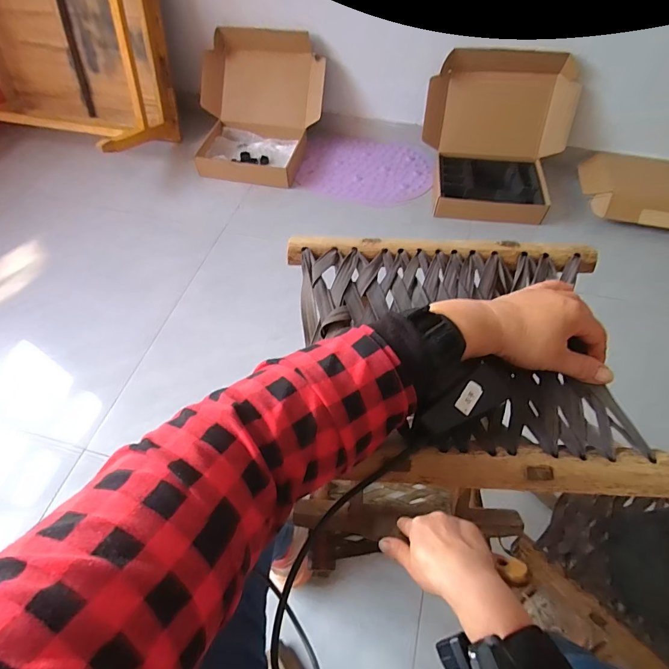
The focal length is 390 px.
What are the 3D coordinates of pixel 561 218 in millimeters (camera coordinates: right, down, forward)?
(892, -459, 1554)

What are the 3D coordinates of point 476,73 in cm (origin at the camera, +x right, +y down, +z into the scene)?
(49.4, -90.7, 136.9)

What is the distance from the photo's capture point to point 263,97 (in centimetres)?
154.4

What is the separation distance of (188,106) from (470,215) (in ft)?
3.852

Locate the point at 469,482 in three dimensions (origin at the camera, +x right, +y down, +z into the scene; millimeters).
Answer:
(99, 109, 290)

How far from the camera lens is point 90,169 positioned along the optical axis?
4.817 feet

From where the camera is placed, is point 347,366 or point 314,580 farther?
point 314,580

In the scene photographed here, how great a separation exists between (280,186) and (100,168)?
0.686 metres

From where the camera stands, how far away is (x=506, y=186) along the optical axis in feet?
4.751

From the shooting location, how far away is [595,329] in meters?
0.330

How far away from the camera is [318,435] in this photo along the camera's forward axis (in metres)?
0.237

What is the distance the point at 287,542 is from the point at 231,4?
1790 mm

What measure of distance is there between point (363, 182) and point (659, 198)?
3.363 ft

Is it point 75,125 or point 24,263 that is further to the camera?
point 75,125

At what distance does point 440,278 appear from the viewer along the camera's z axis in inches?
15.36

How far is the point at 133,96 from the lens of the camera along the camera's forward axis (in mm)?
1387

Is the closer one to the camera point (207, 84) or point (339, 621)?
point (339, 621)

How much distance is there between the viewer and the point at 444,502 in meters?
0.569

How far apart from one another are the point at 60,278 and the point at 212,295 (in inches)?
18.72

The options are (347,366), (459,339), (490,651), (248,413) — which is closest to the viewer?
(248,413)

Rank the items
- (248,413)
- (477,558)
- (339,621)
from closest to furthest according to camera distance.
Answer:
1. (248,413)
2. (477,558)
3. (339,621)

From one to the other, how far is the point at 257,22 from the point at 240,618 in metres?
1.872

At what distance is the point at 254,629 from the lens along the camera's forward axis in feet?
1.355
